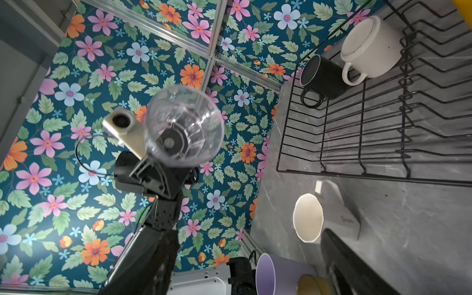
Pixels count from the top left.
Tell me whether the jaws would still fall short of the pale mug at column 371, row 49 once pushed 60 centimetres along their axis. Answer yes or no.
No
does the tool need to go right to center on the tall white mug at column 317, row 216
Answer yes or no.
Yes
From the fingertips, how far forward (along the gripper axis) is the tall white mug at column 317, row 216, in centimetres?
Around 18.9 centimetres
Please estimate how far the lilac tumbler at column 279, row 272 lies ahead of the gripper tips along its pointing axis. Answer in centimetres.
Around 13.0 centimetres
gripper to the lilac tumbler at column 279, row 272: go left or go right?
Right
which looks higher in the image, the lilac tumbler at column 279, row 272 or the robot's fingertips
The robot's fingertips
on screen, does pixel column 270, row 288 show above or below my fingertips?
Below
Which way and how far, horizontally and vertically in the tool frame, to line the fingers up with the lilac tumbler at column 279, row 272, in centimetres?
Right 6.9 centimetres, then down 29.0 centimetres
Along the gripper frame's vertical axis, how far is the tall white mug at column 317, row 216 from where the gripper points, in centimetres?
Down 20.7 centimetres
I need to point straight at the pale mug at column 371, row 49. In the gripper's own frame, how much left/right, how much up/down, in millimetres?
Right 239 millimetres, then up 94 millimetres
